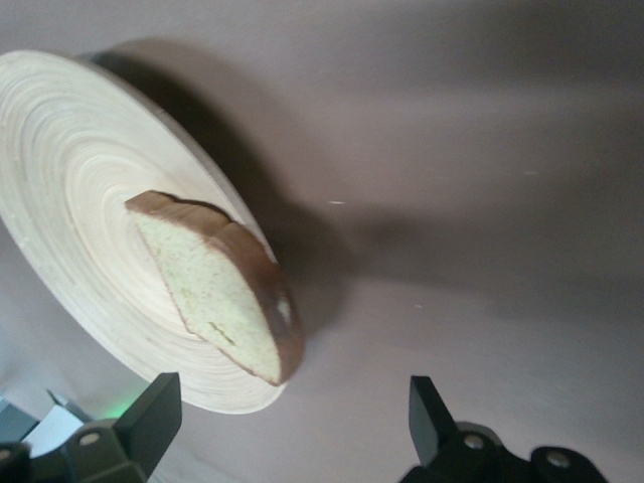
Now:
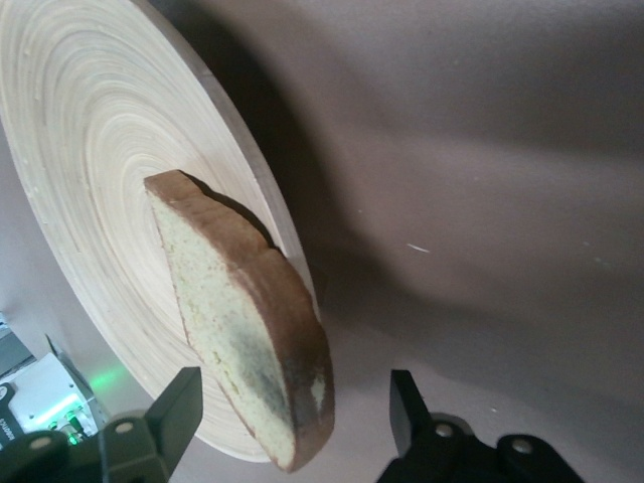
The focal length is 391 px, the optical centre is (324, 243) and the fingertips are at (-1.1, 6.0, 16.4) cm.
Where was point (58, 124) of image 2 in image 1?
[38, 177]
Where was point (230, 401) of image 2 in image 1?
[231, 358]
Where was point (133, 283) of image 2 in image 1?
[129, 299]
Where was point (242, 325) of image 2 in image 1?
[222, 280]
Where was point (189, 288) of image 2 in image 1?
[179, 277]
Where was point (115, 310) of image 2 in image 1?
[117, 328]
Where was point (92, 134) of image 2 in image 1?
[69, 179]
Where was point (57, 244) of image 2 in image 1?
[54, 282]
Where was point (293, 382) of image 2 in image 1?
[264, 303]
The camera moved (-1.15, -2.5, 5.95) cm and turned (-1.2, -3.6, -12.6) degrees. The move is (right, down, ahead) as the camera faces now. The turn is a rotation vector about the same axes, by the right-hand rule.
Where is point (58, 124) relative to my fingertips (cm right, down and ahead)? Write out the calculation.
In image 1: (38, 177)
Lens distortion: small
Corrected for the turn = (38, 177) rotated by (1.2, 3.6, 12.6) degrees = (94, 115)
Disparity in x = 94 − 58 = 36 px
Pixels from centre = 94 − 324 = -230 px
Depth = (focal length × move right − pixels from centre × move ahead) / disparity = (391 × (-1.15) − (-230) × 5.95) / 36 = (-449.65 − (-1368.5)) / 36 = 918.85 / 36 = 25.5 cm
Right of the camera ≈ -17.5 cm
Down from the camera ≈ -7.9 cm
From the fingertips = (right, down, depth) − fingertips = (-17.5, -7.9, 25.5) − (-1.1, 6.0, 16.4) = (-16.4, -13.9, 9.1) cm
Between the fingers? no
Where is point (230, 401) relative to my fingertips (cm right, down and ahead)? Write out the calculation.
In image 1: (231, 358)
Lens distortion: small
Corrected for the turn = (231, 358) rotated by (1.2, 3.6, 12.6) degrees = (235, 328)
Disparity in y = 328 − 401 = -73 px
Pixels from centre = 328 − 243 = 85 px
Depth = (focal length × move down − pixels from centre × move ahead) / disparity = (391 × (-2.5) − 85 × 5.95) / (-73) = (-977.5 − 505.75) / (-73) = -1483.25 / (-73) = 20.3 cm
Right of the camera = (x − centre x) × depth / focal length = (230 − 324) × 20.3 / 391 = -4.9 cm
Down from the camera = (y − centre y) × depth / focal length = (401 − 243) × 20.3 / 391 = 8.2 cm
From the fingertips = (right, down, depth) − fingertips = (-4.9, 8.2, 20.3) − (-1.1, 6.0, 16.4) = (-3.8, 2.2, 3.9) cm
Between the fingers? no
